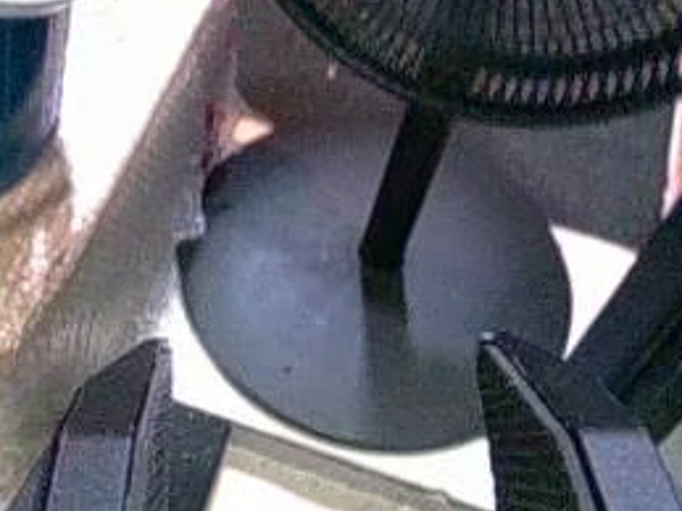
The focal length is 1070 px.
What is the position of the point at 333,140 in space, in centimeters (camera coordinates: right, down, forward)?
(-1.0, -10.8, 101.1)

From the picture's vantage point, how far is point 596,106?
61.0cm

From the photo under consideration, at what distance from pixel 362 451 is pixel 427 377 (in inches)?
3.19

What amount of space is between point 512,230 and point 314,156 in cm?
18.9

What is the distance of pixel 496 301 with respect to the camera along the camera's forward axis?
3.071ft

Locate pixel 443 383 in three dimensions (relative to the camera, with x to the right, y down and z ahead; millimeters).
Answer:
(80, 103, 886)

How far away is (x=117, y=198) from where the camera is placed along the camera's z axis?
0.706 meters

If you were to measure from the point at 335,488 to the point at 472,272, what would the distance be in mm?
220

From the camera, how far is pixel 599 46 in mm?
602

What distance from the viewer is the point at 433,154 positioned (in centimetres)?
83.2

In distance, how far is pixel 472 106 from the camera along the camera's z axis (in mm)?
631

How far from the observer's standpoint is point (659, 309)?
2.324 ft

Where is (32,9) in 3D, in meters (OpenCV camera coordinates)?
(-0.144, -0.115, 0.486)

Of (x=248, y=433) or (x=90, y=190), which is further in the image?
(x=248, y=433)

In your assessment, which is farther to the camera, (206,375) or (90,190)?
(206,375)

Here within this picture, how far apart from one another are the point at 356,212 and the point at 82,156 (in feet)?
1.075

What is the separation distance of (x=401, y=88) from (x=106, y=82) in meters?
0.220

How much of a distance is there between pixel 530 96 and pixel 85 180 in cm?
28.1

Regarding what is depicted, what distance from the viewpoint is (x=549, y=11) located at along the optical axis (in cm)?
60.1

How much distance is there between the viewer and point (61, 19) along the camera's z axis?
591mm
